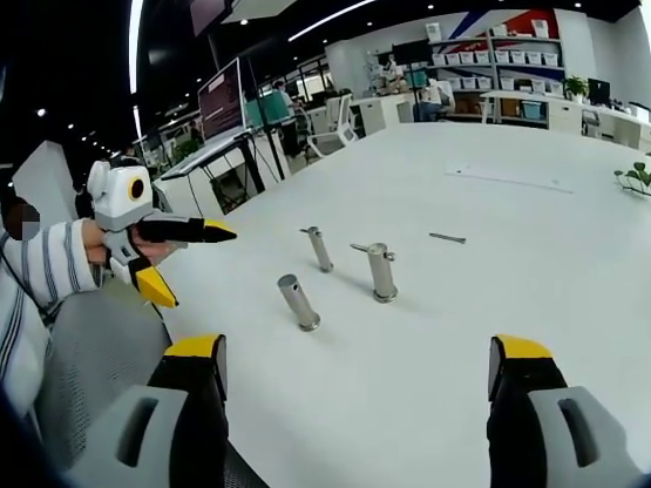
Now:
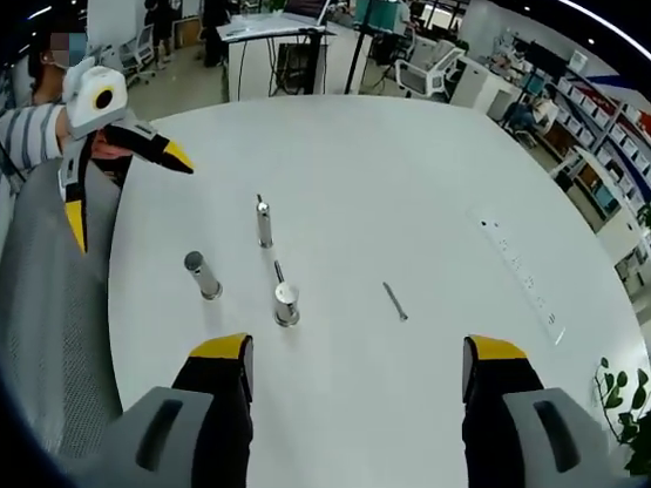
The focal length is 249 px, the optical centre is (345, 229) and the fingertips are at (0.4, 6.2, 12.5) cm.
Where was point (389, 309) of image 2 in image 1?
[448, 244]
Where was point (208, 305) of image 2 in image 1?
[314, 335]
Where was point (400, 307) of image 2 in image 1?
[454, 238]
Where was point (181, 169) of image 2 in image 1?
[225, 237]
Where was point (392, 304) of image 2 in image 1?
[447, 241]
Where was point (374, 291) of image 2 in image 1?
[429, 241]
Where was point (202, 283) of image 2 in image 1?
[299, 313]
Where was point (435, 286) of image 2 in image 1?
[463, 215]
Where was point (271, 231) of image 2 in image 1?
[327, 254]
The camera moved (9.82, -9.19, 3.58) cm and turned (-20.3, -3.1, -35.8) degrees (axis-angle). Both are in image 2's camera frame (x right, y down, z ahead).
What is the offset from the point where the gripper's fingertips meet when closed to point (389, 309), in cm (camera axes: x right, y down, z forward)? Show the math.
Same point in image 1: (448, 244)
Lens distortion: small
With the camera's turn undone = (448, 244) rotated by (20.3, 3.1, 35.8) degrees = (461, 223)
Parallax in y = 223 - 309 = -86 px
Pixels from centre = 223 - 229 = -6 px
Depth = (focal length * move down - pixels from centre * move ahead) / parallax = (249 * (-9.19) - (-6) * 3.58) / (-86) = (-2288.31 - (-21.48)) / (-86) = -2266.83 / (-86) = 26.4 cm
Right of the camera: about 4.9 cm
Down from the camera: about 8.9 cm
From the fingertips = (right, down, depth) - fingertips = (4.9, 8.9, 26.4) - (0.4, 6.2, 12.5) = (4.5, 2.7, 13.9) cm
Between the fingers? no
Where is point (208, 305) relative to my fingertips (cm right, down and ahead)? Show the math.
Same point in image 1: (314, 335)
Lens distortion: too large to triangulate
Estimated depth: about 22.7 cm
Right of the camera: about -14.6 cm
Down from the camera: about 8.1 cm
From the fingertips = (right, down, depth) - fingertips = (-14.6, 8.1, 22.7) - (0.4, 6.2, 12.5) = (-15.0, 1.9, 10.2) cm
Between the fingers? no
